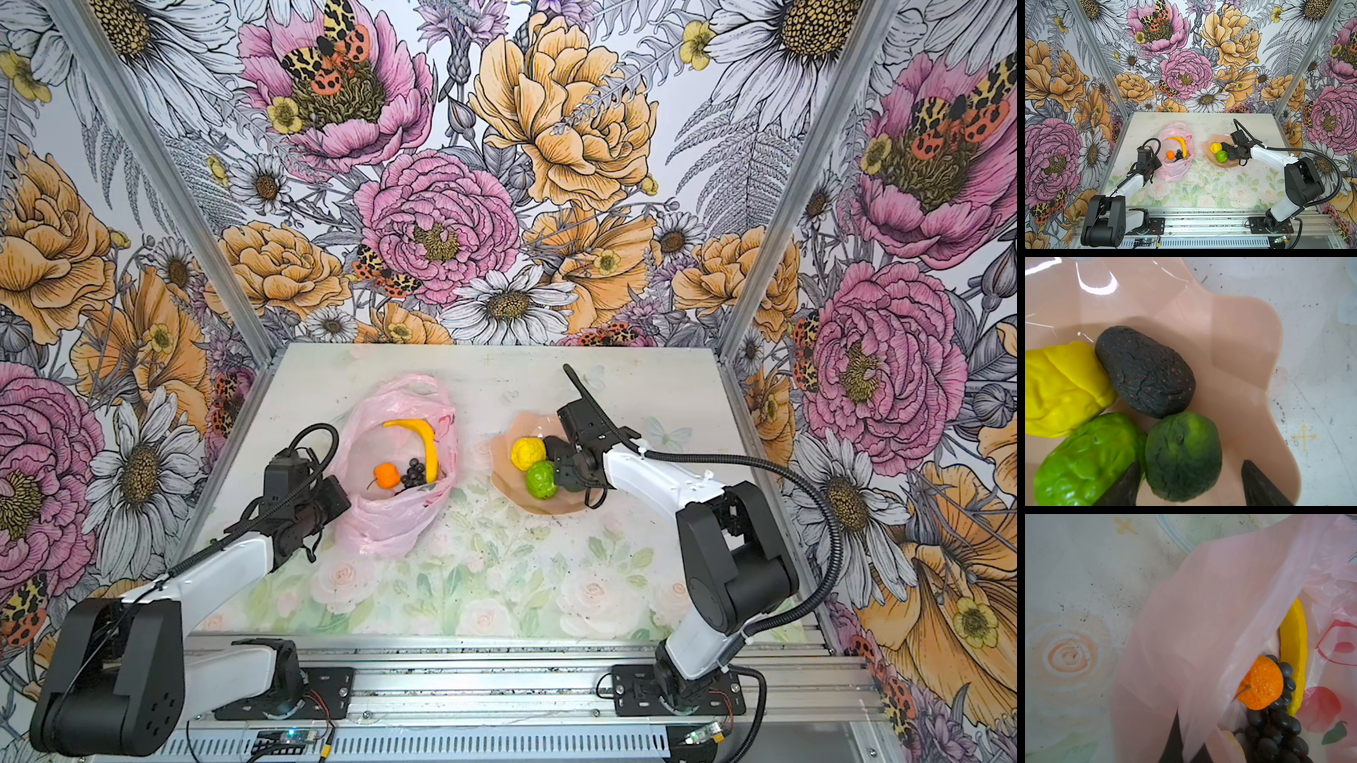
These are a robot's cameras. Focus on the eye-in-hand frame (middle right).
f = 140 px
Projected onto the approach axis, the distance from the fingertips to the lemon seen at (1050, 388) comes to 0.7 in.
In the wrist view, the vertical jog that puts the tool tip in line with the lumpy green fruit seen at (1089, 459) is 0.6 in up.
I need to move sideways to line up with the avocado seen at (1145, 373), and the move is 1.2 in to the left.
